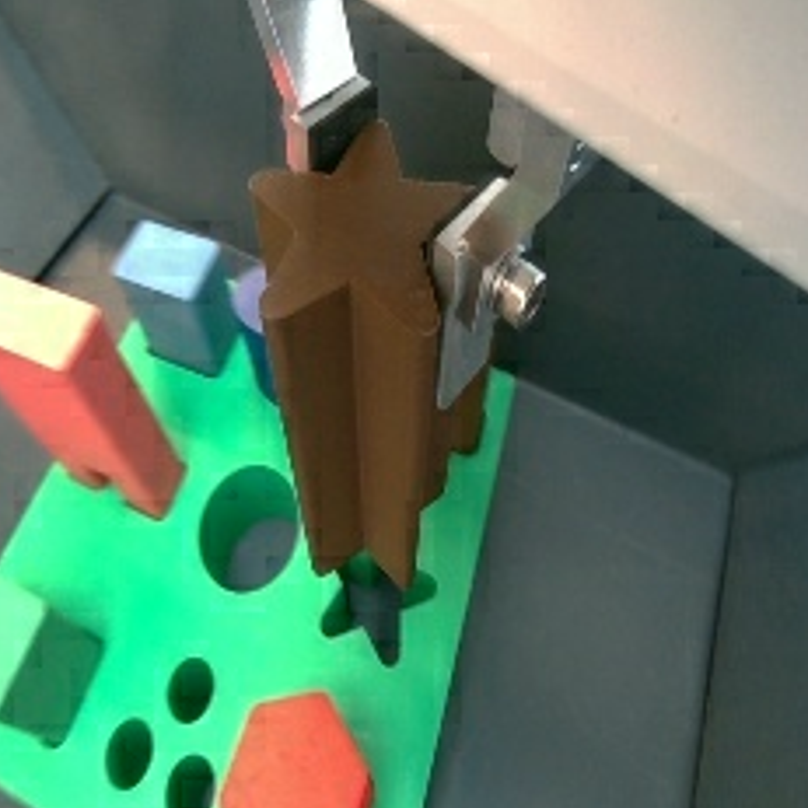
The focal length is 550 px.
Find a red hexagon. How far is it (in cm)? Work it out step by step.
Location: (295, 785)
Endpoints: (229, 778), (369, 778)
Apparent span = 369 - 229 = 140 px
Actual span ≈ 4.7 cm
Depth = focal length * actual span / apparent span = 550 * 4.7 / 140 = 18.5 cm
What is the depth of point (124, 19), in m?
0.351
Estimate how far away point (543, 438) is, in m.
0.343
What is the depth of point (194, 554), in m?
0.273
